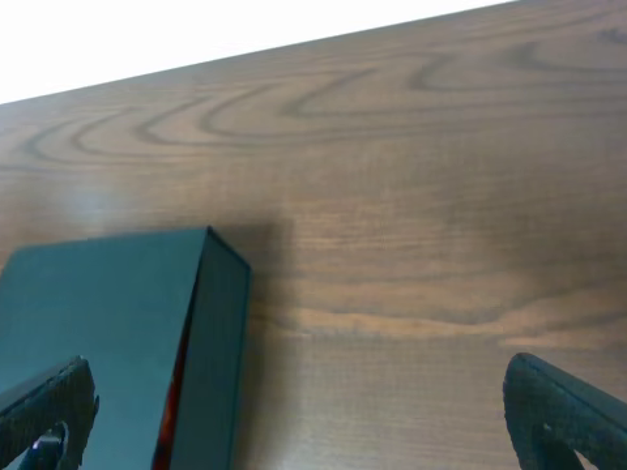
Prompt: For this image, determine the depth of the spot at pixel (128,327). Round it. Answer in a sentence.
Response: The distance from the camera to the spot at pixel (128,327) is 29cm.

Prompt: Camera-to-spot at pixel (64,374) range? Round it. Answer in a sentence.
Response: The camera is separated from the spot at pixel (64,374) by 8cm.

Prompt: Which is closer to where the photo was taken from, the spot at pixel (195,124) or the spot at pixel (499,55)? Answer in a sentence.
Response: Of the spot at pixel (195,124) and the spot at pixel (499,55), nearest the camera position is the spot at pixel (499,55).

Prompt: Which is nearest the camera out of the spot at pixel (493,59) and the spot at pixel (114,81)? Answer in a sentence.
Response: Looking at the spot at pixel (493,59) and the spot at pixel (114,81), what sits nearer the lens is the spot at pixel (493,59).

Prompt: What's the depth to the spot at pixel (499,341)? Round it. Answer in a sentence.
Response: The spot at pixel (499,341) has a depth from the camera of 30cm.

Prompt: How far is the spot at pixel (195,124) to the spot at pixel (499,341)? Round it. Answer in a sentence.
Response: Taking depth into account, the spot at pixel (195,124) and the spot at pixel (499,341) are 39cm apart.

